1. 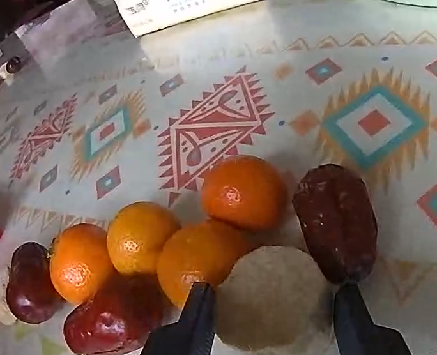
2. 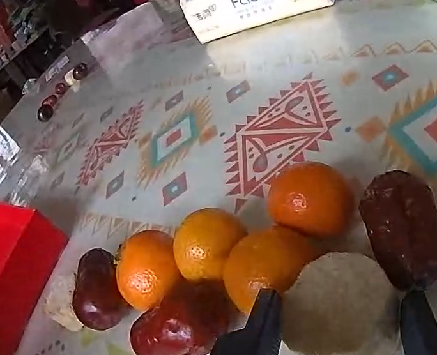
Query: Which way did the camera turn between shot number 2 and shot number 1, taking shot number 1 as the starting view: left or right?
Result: left
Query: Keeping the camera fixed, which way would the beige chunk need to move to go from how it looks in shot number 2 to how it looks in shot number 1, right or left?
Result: left
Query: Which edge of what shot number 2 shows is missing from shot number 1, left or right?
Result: left
